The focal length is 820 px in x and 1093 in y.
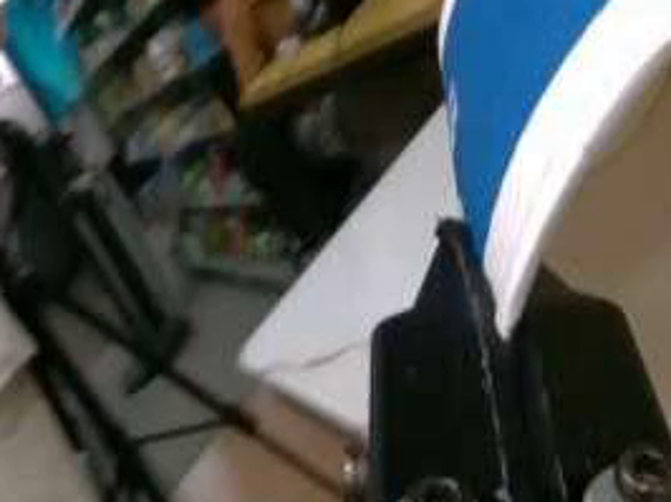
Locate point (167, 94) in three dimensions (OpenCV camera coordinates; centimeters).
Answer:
(-75.6, -53.7, 381.7)

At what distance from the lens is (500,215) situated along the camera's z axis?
12.0 cm

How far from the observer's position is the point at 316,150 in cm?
241.5

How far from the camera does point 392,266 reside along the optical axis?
2.382ft

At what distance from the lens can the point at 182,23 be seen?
10.650ft

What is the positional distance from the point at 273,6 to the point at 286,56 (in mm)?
208

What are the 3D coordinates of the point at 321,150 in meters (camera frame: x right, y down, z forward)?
(-0.033, -0.222, 2.421)

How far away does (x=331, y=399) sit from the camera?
2.088ft

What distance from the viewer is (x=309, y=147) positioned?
7.910 ft

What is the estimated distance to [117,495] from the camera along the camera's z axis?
1.49 m

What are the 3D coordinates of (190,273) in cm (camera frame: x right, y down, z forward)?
(-79.0, 9.6, 460.5)

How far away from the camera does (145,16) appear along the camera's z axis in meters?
3.35

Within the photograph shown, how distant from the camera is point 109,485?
4.922 feet
